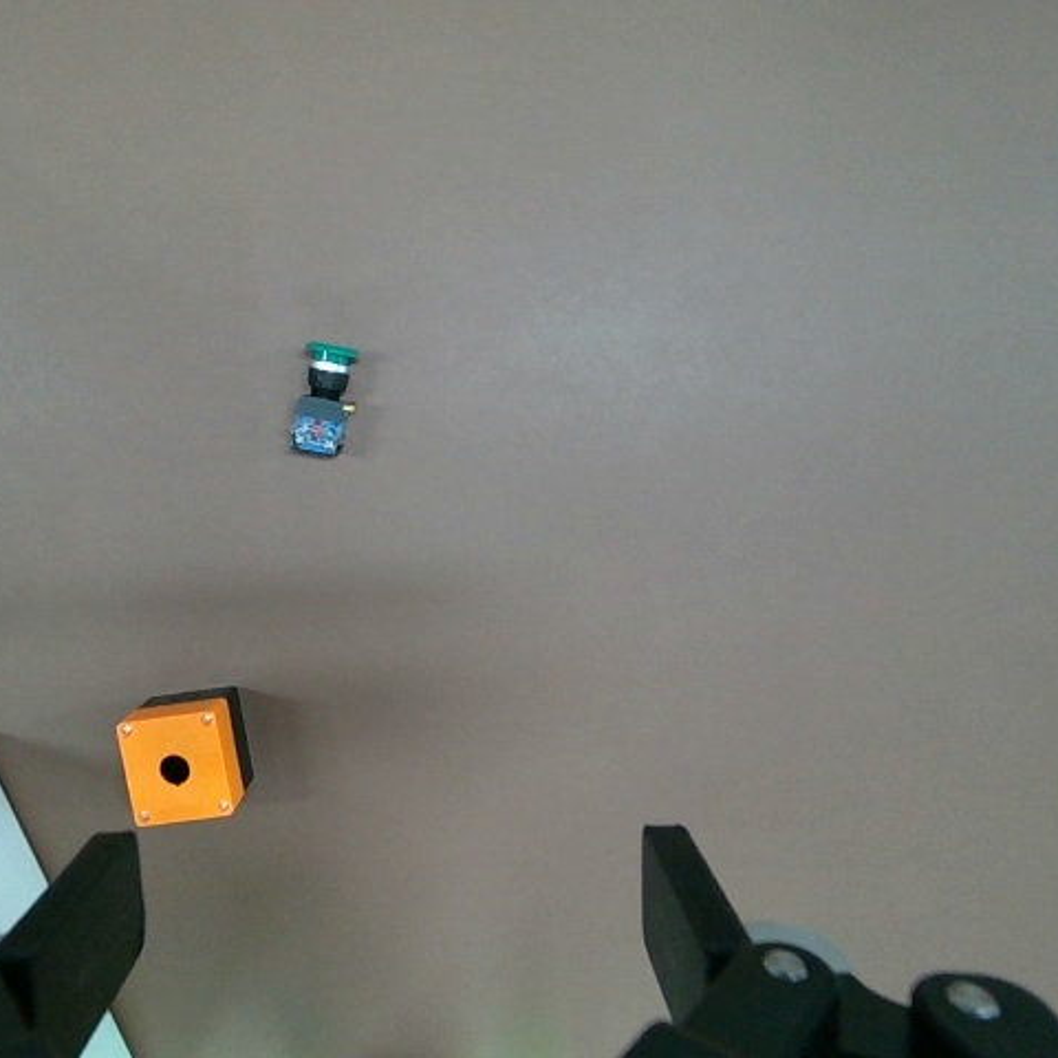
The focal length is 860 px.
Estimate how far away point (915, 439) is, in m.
0.628
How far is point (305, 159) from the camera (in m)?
0.613
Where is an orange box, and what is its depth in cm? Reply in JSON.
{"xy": [186, 754], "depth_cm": 60.2}
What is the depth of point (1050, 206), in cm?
60.6
